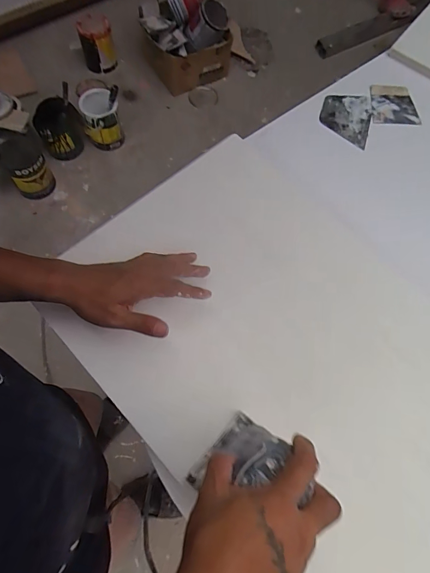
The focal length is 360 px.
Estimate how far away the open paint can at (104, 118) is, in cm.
156.7
